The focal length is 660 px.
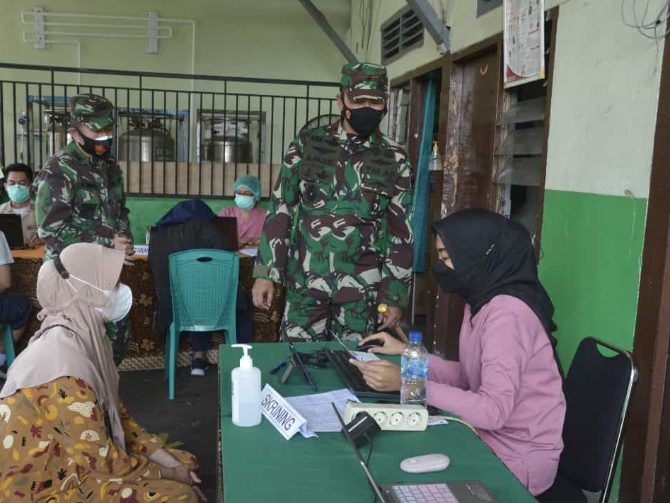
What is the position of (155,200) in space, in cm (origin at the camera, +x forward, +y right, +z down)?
(628, -173, -49)

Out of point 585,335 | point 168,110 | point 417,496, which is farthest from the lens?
point 168,110

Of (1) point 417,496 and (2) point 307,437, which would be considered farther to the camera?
(2) point 307,437

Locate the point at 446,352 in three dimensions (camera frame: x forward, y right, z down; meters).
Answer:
(4.22, 0.72, 0.65)

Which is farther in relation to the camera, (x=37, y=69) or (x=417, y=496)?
(x=37, y=69)

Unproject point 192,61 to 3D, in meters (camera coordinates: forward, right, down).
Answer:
(8.10, -1.75, -2.33)

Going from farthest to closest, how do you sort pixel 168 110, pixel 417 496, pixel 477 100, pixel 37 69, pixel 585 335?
pixel 168 110 > pixel 37 69 > pixel 477 100 > pixel 585 335 > pixel 417 496

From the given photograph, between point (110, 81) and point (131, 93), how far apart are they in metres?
0.29

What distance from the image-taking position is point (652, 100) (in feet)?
7.40

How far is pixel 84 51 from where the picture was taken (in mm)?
8013

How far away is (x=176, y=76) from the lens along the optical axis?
591 cm

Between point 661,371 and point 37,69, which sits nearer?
point 661,371

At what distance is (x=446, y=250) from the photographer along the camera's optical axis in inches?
67.9

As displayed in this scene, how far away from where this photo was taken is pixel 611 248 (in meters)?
2.48

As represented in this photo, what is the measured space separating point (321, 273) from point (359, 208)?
306 mm

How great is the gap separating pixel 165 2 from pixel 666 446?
7582 millimetres

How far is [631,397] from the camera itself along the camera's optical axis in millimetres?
1574

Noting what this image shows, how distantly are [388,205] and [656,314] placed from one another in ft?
3.52

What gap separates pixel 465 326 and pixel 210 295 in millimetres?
2187

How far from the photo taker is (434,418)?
1507 mm

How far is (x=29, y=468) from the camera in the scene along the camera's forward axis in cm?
137

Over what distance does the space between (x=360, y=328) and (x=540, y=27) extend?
1540 mm

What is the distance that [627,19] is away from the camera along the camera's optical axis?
2.39m
